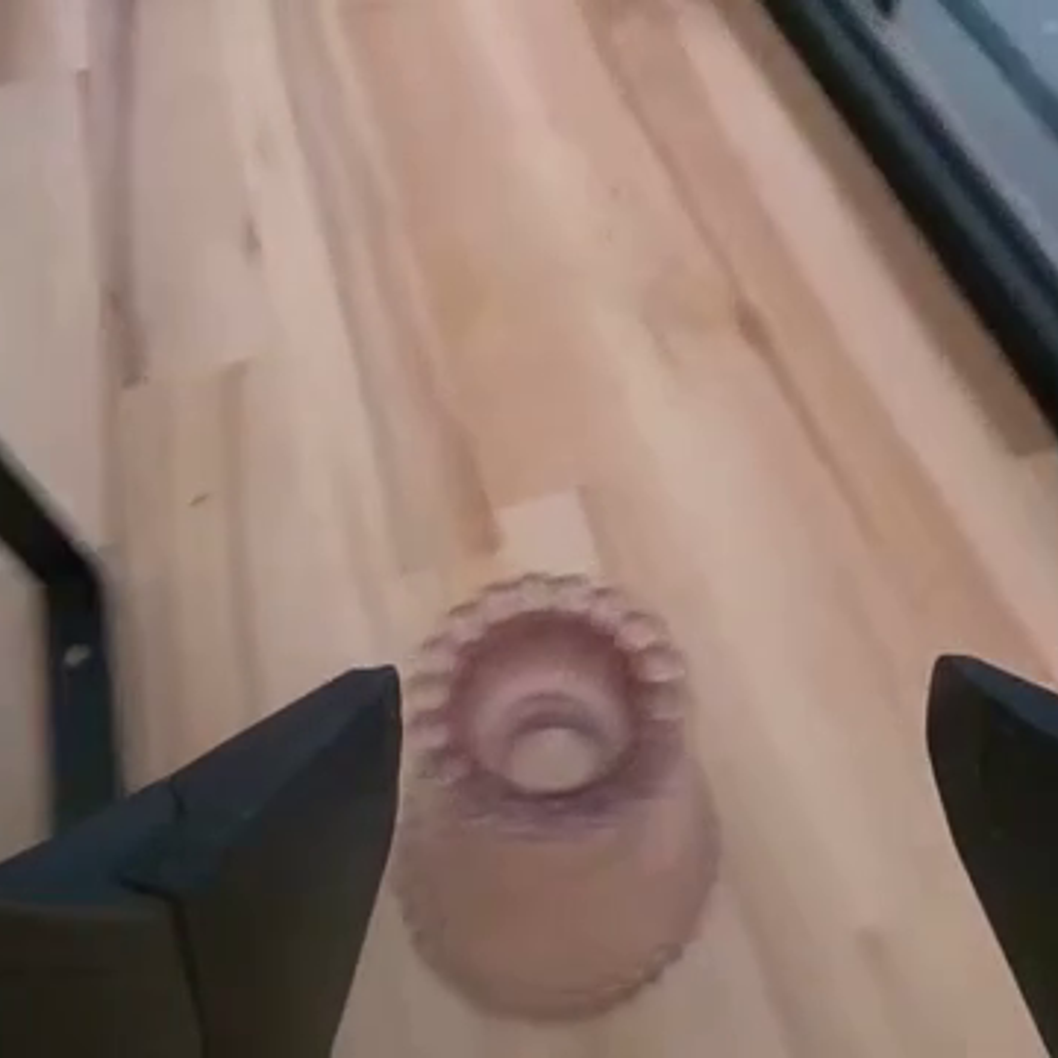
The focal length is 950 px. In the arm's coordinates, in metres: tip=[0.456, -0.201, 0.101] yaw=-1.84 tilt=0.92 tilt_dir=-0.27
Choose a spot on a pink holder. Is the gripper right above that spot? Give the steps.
Pink holder: at (545, 792)
Going straight down, the gripper lands at: (657, 773)
Error right in the picture ≈ -0.016 m
Error up in the picture ≈ -0.002 m
Picture right, in the arm's axes = (cos(yaw), sin(yaw)) = (cos(-1.84), sin(-1.84)) = (-0.266, -0.964)
Picture up, in the arm's axes = (-sin(yaw), cos(yaw)) = (0.964, -0.266)
Move = error right × picture right + error up × picture up = -0.016 × (-0.266, -0.964) + (-0.002) × (0.964, -0.266) = (0.002, 0.016) m
Target = tip + move = (0.456, -0.201) + (0.002, 0.016) = (0.458, -0.185) m
Distance to move = √(0.002² + 0.016²) = 0.016 m
Lined up (within 0.02 m)? 0.016 < 0.02, so yes
